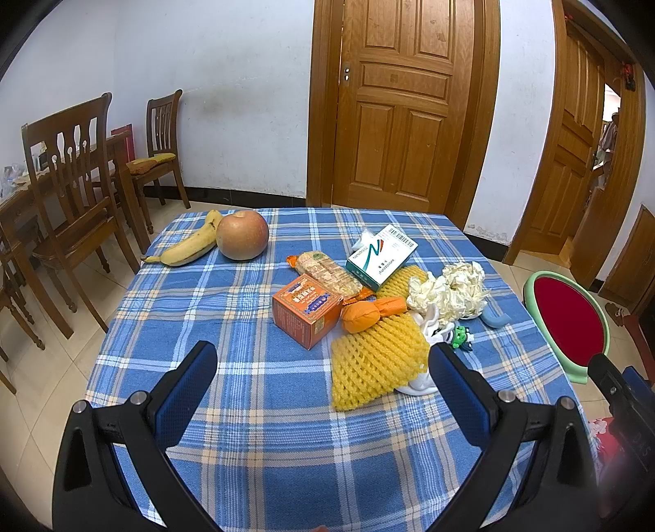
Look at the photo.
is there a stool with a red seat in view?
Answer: Yes, on the right.
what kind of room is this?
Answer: It looks like a home dining area with wooden chairs, a tiled floor and wooden doors.
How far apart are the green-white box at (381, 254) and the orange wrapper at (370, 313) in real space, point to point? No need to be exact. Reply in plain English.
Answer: Straight-line distance, the green-white box at (381, 254) to the orange wrapper at (370, 313): 10 cm.
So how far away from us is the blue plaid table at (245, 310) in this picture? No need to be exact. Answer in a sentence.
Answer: The distance between the lens and the blue plaid table at (245, 310) is 26 cm.
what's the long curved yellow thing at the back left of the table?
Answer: It's a banana.
